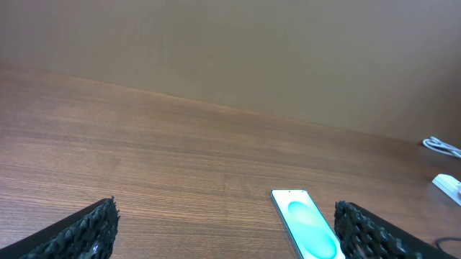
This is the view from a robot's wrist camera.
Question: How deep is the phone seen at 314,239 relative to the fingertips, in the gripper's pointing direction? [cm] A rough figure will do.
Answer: 15 cm

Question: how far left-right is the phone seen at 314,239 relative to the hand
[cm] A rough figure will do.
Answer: 11 cm to the right

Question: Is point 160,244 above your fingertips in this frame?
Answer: no

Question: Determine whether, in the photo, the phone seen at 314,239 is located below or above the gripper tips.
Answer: below

